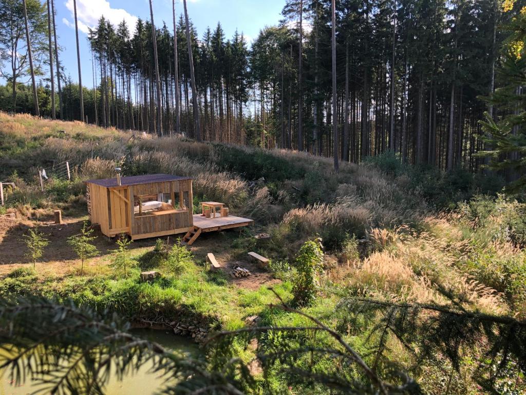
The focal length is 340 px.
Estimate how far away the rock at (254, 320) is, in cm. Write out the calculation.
Endpoints: (245, 322), (260, 318)
True span: about 28.3 cm
Span in the image = sqrt((260 - 245)^2 + (322 - 318)^2) = 16 px
Depth = focal length * true span / span in the image = 340 * 28.3 / 16 = 601.4 cm
